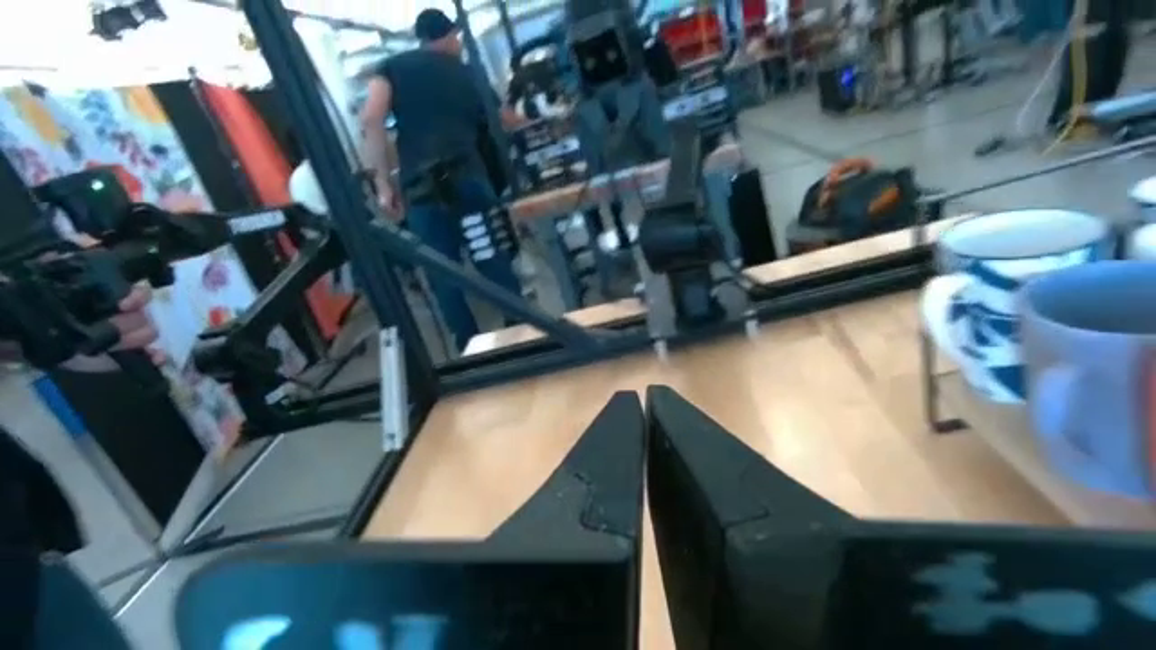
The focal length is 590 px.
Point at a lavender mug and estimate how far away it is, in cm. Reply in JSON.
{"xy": [1086, 304], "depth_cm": 32.2}
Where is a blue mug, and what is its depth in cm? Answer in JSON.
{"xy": [1005, 246], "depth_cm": 35.5}
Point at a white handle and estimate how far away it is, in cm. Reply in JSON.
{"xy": [941, 289], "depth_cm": 35.9}
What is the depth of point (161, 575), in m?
2.110
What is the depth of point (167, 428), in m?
2.465
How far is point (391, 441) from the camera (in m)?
0.670
